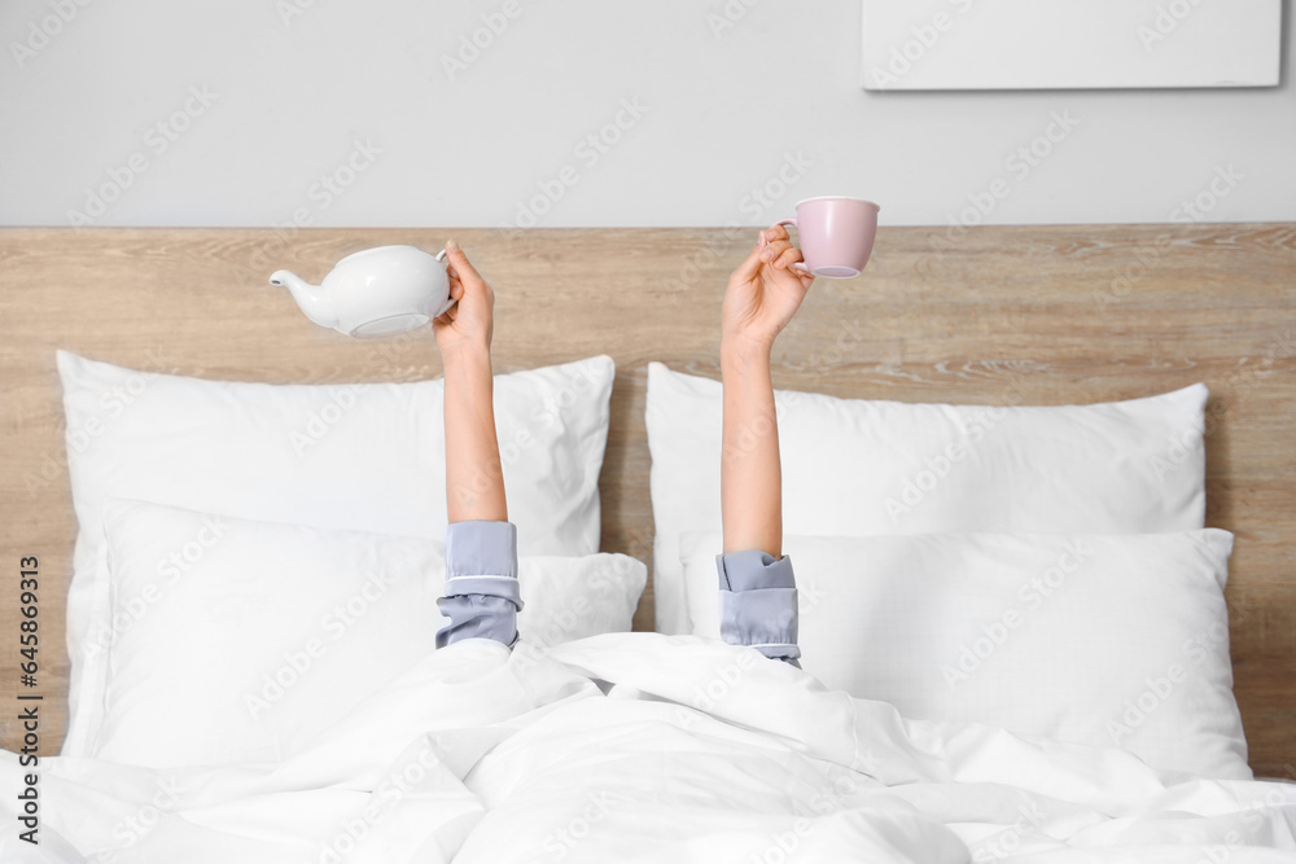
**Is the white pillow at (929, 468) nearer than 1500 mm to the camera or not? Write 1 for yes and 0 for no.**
0

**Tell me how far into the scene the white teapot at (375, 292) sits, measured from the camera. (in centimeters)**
159.8 cm.

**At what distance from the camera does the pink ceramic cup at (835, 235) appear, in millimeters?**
1625 mm.

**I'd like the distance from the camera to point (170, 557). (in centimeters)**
176.4 cm.

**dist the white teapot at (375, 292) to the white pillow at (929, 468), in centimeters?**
69.8 cm.

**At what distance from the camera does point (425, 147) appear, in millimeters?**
2141 mm.

